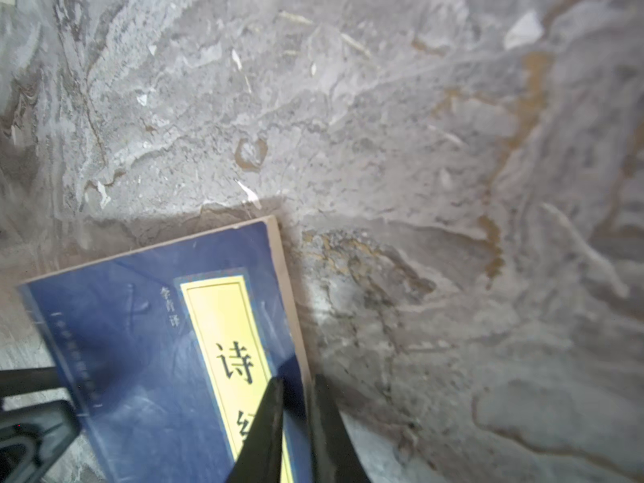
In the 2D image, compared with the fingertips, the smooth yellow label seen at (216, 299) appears higher.
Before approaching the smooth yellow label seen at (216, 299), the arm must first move 3.0 cm left and 2.7 cm up.
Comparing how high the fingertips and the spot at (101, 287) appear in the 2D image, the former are lower.
